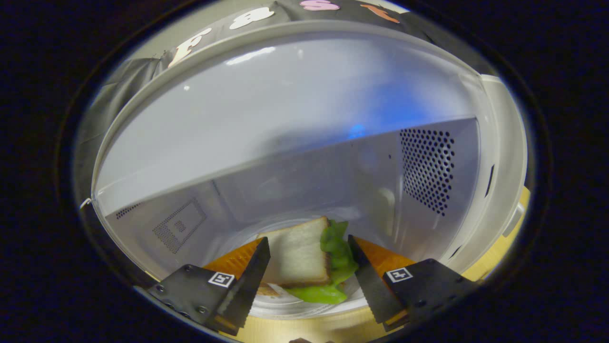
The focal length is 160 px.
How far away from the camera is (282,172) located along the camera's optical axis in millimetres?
377

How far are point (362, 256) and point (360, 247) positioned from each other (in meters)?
0.01

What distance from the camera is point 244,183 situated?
377 mm

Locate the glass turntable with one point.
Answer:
(309, 307)

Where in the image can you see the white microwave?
(304,119)

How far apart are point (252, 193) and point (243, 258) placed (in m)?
0.30

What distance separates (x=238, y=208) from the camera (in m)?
0.38

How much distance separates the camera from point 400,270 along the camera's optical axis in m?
0.06

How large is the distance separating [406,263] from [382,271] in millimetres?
22

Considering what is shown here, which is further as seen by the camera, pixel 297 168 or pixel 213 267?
pixel 297 168

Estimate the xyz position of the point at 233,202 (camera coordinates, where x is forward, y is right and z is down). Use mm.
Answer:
(370, -196, 85)

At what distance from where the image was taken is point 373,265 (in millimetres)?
78

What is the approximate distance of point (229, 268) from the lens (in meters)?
0.08

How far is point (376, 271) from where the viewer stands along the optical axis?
0.229 feet

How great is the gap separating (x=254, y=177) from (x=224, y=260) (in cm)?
30.8

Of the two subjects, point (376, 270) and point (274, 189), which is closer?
point (376, 270)

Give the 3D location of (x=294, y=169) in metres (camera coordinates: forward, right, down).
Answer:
(0.374, -0.030, -0.015)

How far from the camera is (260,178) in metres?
0.38
